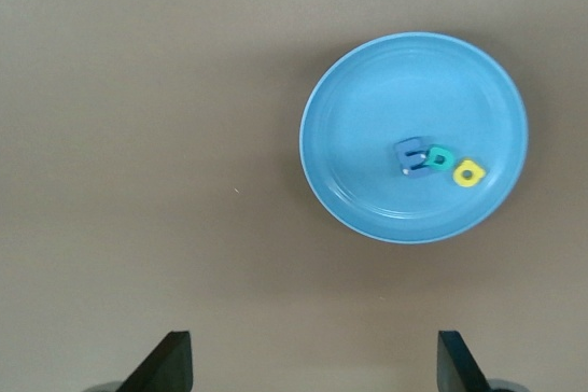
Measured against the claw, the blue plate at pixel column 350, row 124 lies right.
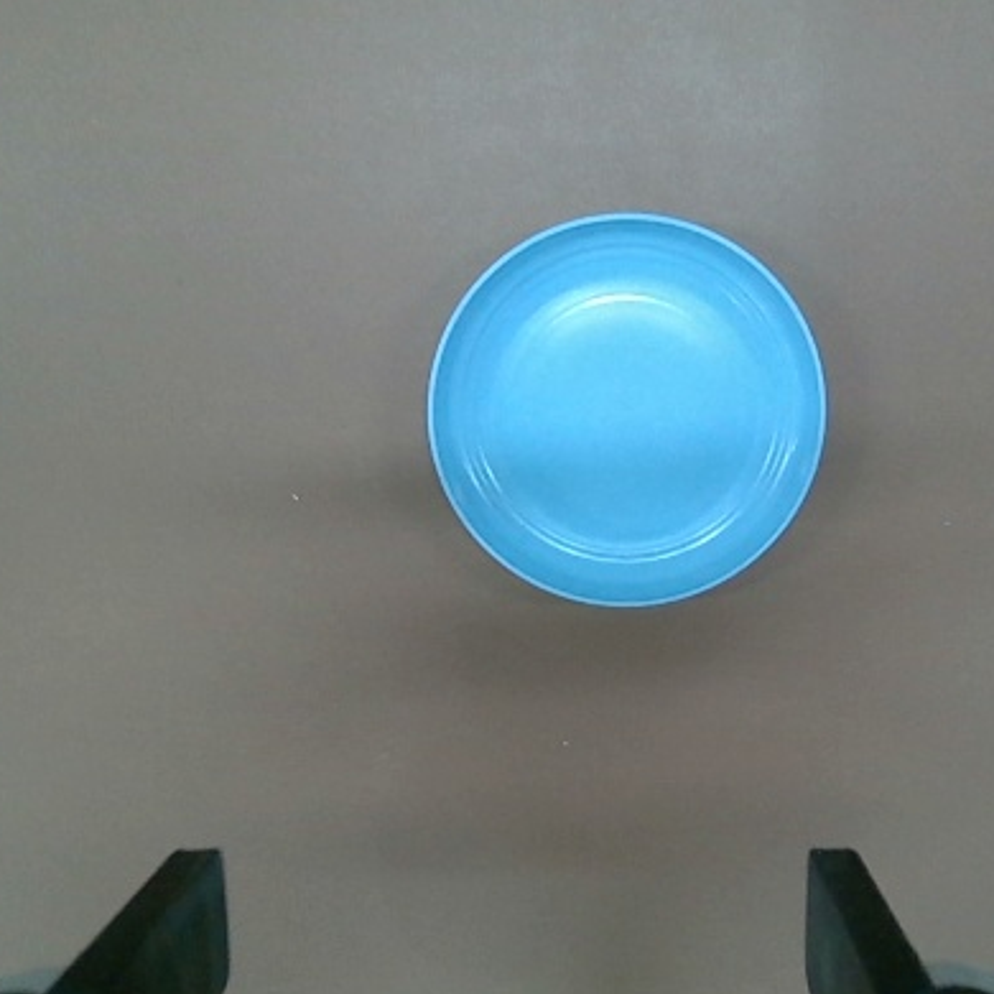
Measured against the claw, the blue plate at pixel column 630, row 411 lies right.
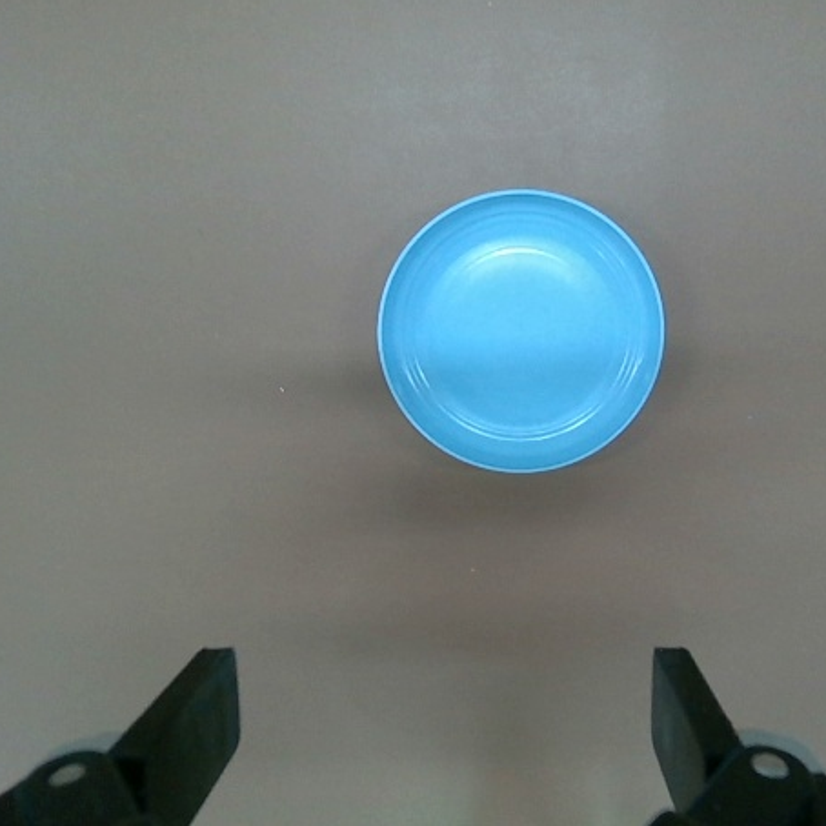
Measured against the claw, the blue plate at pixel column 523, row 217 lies right.
